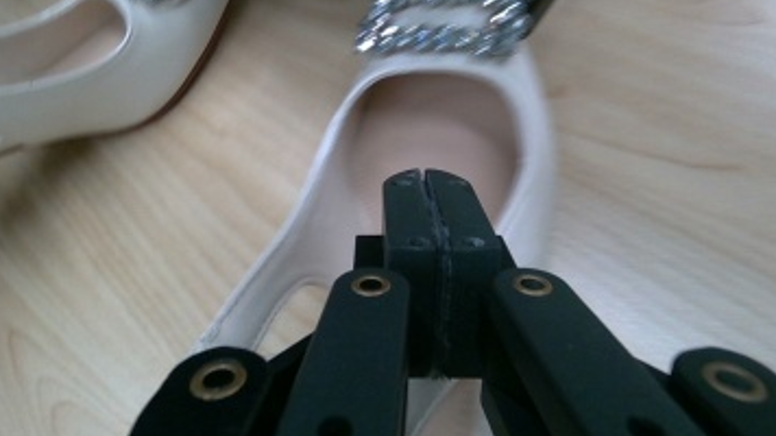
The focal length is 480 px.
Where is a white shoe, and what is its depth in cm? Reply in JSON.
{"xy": [53, 81], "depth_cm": 19.4}
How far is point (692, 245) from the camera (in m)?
0.156
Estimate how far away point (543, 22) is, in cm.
20.5
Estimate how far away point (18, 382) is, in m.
0.200
